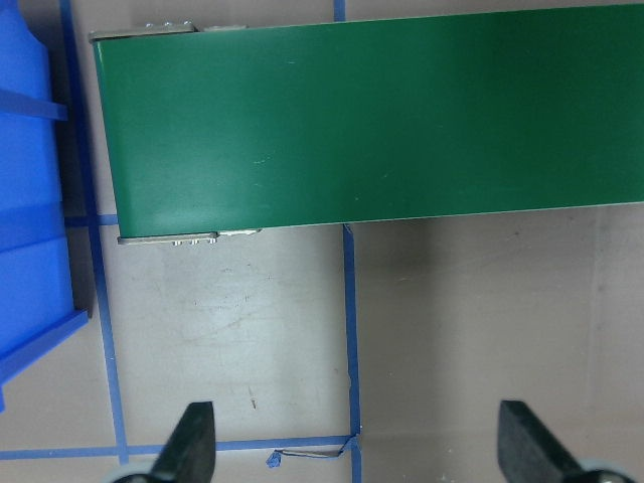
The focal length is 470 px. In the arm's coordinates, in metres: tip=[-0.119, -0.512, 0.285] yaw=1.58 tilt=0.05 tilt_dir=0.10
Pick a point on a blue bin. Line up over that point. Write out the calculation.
Blue bin: at (38, 317)
Where the gripper would land: (336, 255)
Error right in the picture ≈ -0.247 m
Error up in the picture ≈ -0.036 m
Picture right, in the arm's axes = (cos(yaw), sin(yaw)) = (cos(1.58), sin(1.58)) = (-0.009, 1.000)
Picture up, in the arm's axes = (-sin(yaw), cos(yaw)) = (-1.000, -0.009)
Move = error right * picture right + error up * picture up = -0.247 * (-0.009, 1.000) + (-0.036) * (-1.000, -0.009) = (0.038, -0.247) m
Goal = tip + move = (-0.119, -0.512) + (0.038, -0.247) = (-0.081, -0.759) m
Distance to move = sqrt(0.038^2 + (-0.247)^2) = 0.250 m
Already lined up (within 0.02 m)? 0.250 >= 0.02, so no
